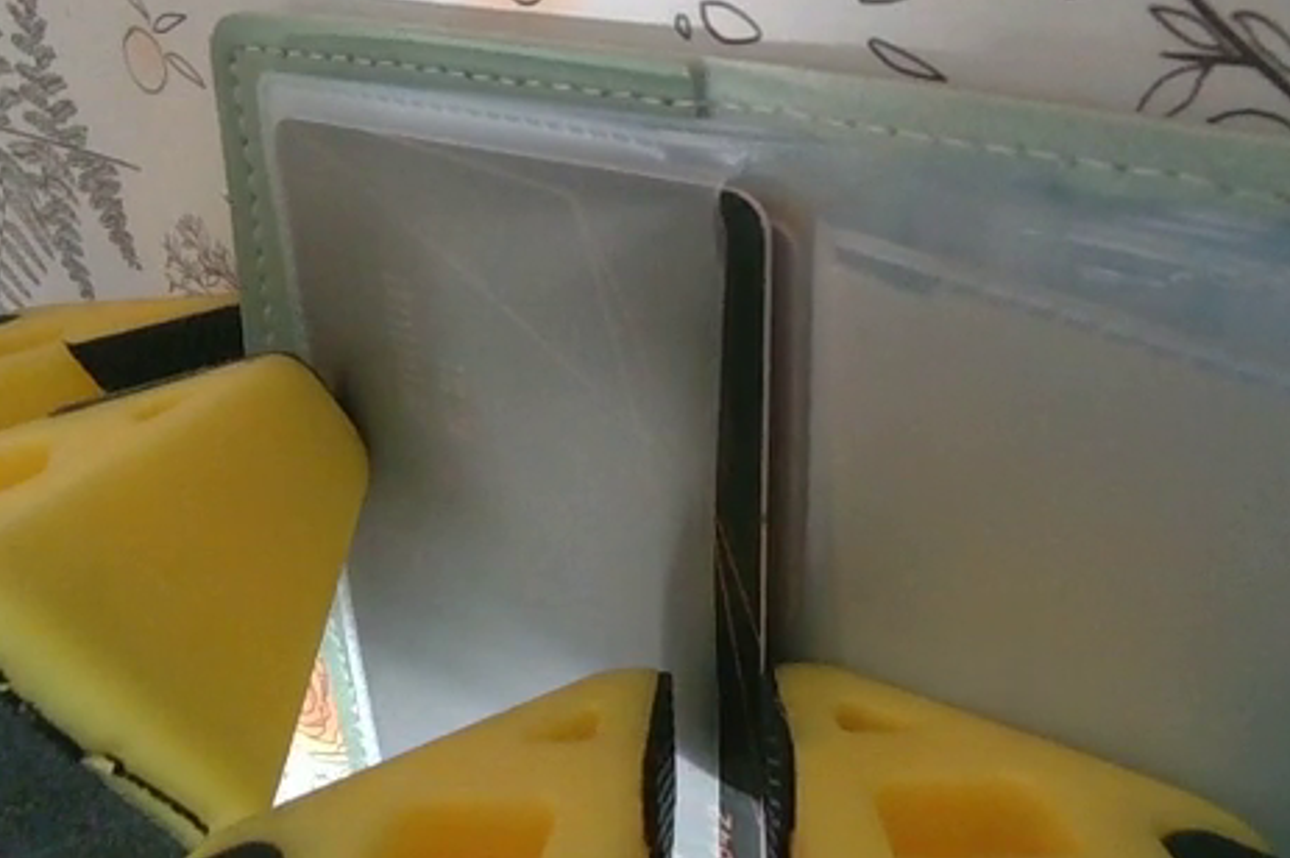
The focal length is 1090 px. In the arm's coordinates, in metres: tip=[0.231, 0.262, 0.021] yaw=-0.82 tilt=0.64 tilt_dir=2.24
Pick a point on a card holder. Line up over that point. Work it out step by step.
Card holder: at (500, 357)
Spot straight below the gripper: (729, 700)
Error right in the picture ≈ -0.026 m
Error up in the picture ≈ 0.025 m
Picture right, in the arm's axes = (cos(yaw), sin(yaw)) = (cos(-0.82), sin(-0.82)) = (0.682, -0.731)
Picture up, in the arm's axes = (-sin(yaw), cos(yaw)) = (0.731, 0.682)
Move = error right · picture right + error up · picture up = -0.026 · (0.682, -0.731) + 0.025 · (0.731, 0.682) = (0.001, 0.036) m
Goal = tip + move = (0.231, 0.262) + (0.001, 0.036) = (0.232, 0.298) m
Distance to move = √(0.001² + 0.036²) = 0.036 m
Lined up before moving (within 0.02 m)? 0.036 ≥ 0.02, so no
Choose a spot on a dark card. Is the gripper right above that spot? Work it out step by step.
Dark card: at (742, 413)
Spot straight below the gripper: (729, 700)
Error right in the picture ≈ 0.001 m
Error up in the picture ≈ 0.028 m
Picture right, in the arm's axes = (cos(yaw), sin(yaw)) = (cos(-0.82), sin(-0.82)) = (0.682, -0.731)
Picture up, in the arm's axes = (-sin(yaw), cos(yaw)) = (0.731, 0.682)
Move = error right · picture right + error up · picture up = 0.001 · (0.682, -0.731) + 0.028 · (0.731, 0.682) = (0.021, 0.018) m
Goal = tip + move = (0.231, 0.262) + (0.021, 0.018) = (0.252, 0.280) m
Distance to move = √(0.021² + 0.018²) = 0.028 m
Lined up (within 0.02 m)? 0.028 ≥ 0.02, so no
